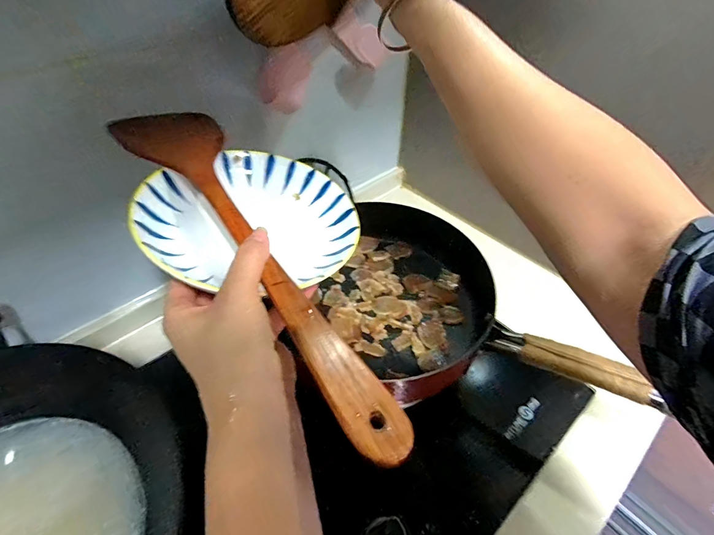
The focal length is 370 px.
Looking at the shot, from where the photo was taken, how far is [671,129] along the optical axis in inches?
23.92

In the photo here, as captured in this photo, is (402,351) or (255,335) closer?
(255,335)

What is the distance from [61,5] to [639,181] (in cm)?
85.6

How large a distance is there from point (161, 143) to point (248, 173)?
3.08 inches

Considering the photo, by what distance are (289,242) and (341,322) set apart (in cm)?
16.2

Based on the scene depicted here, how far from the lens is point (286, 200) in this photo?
1.209ft

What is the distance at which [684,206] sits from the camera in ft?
0.710

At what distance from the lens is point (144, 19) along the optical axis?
677 mm

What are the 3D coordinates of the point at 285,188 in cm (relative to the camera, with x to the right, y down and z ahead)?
(-7.1, -7.8, 37.0)

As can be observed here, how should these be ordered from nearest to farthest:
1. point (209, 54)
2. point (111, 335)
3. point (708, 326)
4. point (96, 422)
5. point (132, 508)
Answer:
point (708, 326), point (132, 508), point (96, 422), point (111, 335), point (209, 54)

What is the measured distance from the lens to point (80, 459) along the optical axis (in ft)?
1.153

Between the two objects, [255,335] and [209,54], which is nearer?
[255,335]

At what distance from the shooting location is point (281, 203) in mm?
368

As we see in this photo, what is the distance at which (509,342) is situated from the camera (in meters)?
0.400

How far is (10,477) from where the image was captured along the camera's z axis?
0.345 metres

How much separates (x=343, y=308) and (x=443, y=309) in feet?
0.429

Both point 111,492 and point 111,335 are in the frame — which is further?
point 111,335

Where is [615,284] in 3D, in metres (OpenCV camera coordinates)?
(0.155, 0.010, 0.224)

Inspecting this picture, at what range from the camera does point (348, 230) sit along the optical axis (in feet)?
1.076

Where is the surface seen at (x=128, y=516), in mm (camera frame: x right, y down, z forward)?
(-196, 214, 320)

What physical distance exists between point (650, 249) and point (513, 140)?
0.355 ft

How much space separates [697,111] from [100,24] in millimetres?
976

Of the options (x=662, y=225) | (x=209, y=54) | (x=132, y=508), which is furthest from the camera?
(x=209, y=54)
